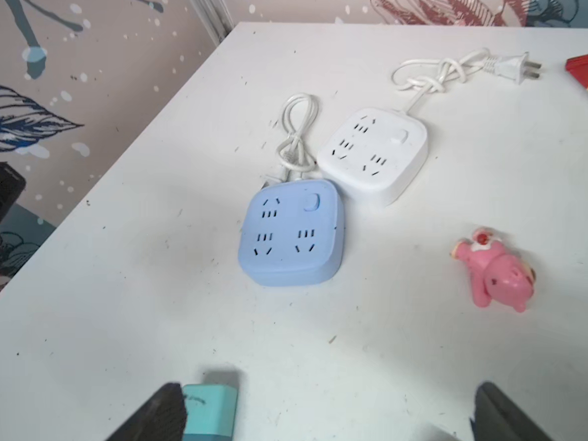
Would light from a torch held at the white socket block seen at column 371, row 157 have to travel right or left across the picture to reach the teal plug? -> left
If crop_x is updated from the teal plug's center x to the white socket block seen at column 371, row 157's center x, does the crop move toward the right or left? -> right
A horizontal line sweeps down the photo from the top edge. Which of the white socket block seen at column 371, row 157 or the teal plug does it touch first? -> the white socket block
